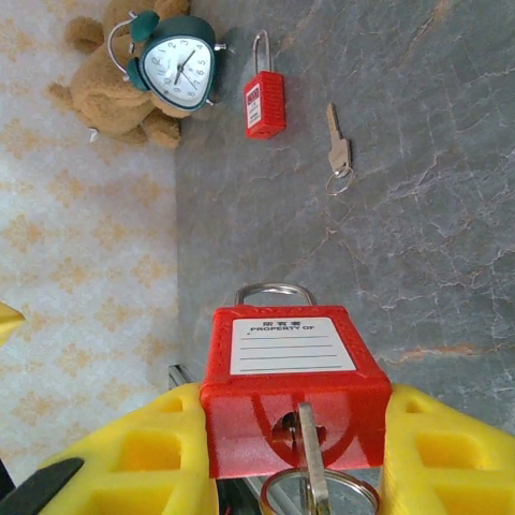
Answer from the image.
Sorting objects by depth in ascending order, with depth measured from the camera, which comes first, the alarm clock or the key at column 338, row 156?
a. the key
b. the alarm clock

a

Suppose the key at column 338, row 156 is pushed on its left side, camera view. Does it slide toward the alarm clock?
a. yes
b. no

b

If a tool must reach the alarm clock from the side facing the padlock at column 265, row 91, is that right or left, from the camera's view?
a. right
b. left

a

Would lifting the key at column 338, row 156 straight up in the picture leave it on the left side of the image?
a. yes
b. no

b

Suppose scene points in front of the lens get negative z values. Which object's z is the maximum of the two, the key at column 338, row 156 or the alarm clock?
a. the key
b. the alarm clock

a

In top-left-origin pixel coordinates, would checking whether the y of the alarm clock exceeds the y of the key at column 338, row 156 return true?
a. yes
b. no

b

